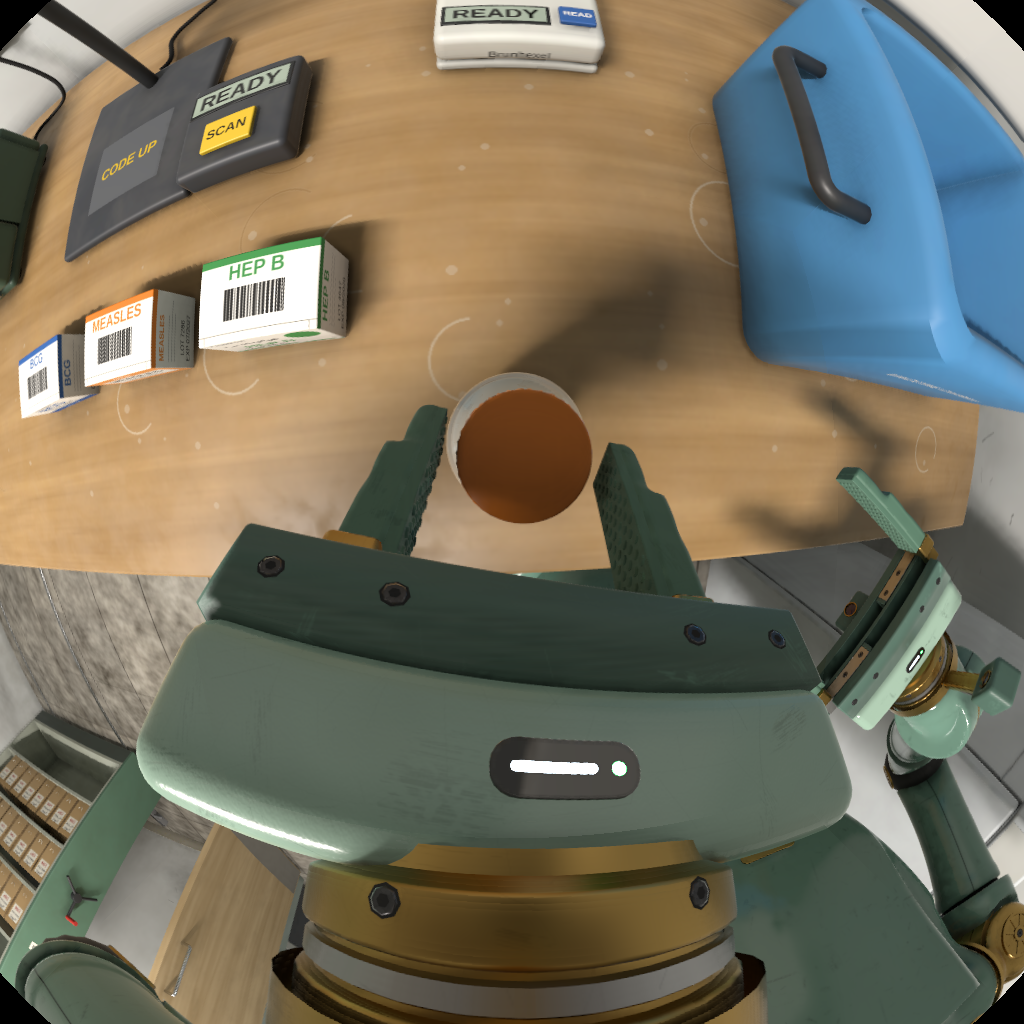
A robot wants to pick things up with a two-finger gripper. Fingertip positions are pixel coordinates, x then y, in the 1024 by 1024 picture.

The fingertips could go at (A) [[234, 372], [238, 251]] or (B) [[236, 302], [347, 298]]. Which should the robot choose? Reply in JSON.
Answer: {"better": "A", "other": "finger_hits_object"}

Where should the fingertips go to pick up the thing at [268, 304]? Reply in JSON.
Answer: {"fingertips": [[284, 362], [295, 239]]}

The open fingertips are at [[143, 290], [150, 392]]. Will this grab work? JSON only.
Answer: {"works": true}

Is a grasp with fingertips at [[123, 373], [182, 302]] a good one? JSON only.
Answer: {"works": false, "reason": "finger_hits_object"}

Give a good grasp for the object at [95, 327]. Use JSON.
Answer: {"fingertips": [[138, 289], [145, 395]]}

